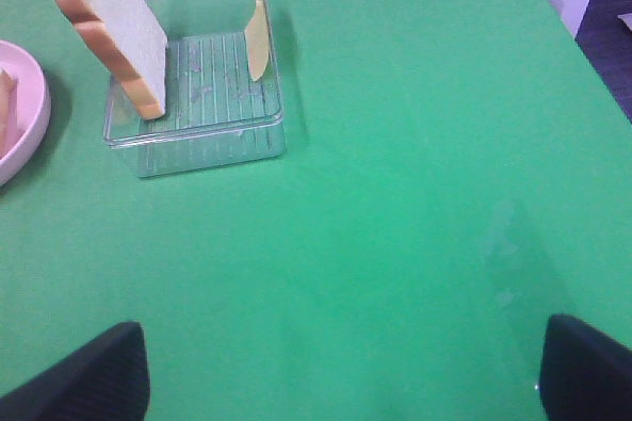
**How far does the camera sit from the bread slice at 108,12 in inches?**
15.4

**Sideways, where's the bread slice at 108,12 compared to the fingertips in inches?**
6.4 to the left

